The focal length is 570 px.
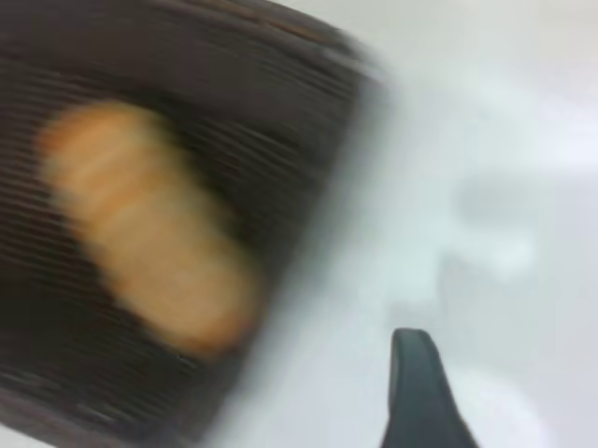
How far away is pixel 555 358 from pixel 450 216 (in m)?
0.09

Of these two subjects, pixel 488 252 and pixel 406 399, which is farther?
pixel 488 252

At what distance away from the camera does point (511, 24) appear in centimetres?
29.7

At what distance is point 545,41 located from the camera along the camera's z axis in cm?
29.3

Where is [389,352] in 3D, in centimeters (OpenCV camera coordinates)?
(5.2, 6.7, 30.9)

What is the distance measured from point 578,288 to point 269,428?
0.18 meters

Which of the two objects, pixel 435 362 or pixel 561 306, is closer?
pixel 435 362

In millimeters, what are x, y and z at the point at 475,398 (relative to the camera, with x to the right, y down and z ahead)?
(95, 89, 300)

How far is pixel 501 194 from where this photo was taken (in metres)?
0.30

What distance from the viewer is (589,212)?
0.940ft

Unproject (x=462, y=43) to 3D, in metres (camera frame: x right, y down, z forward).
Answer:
(0.089, -0.098, 0.302)

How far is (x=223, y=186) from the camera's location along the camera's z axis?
1.009 feet

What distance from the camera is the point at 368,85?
0.31 m

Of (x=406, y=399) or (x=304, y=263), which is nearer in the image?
(x=406, y=399)

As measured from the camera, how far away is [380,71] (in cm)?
31.1

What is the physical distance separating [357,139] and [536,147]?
9.2 centimetres

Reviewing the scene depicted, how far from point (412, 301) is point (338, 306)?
0.04 metres

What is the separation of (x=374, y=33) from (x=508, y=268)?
145mm

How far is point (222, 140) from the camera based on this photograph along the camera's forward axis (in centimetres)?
30.6

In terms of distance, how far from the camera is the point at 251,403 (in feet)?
1.07

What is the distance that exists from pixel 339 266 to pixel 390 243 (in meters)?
0.03
